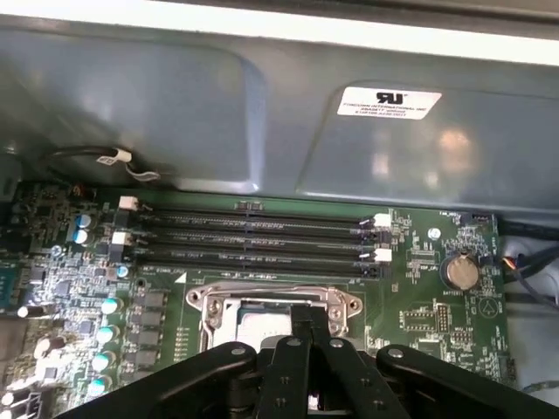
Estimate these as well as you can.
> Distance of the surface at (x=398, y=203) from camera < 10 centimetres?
nope
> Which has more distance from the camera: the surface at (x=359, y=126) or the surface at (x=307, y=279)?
the surface at (x=307, y=279)
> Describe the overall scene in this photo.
A circuit board sits inside a grey metal case, with long dark memory slots above a metal-framed processor socket. A black gripper reaches in from the bottom edge, partly covering the socket. A white label is stuck to the case wall, and dark cables run along the right side.
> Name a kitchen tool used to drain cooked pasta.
A colander
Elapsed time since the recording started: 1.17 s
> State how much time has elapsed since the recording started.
1.17 s have elapsed since the recording started.
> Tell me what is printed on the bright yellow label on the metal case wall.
The label on the case wall is white rather than yellow, and it has a black logo with small lines of text below it.
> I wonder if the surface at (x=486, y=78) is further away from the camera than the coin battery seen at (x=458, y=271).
nope
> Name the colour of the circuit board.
Green
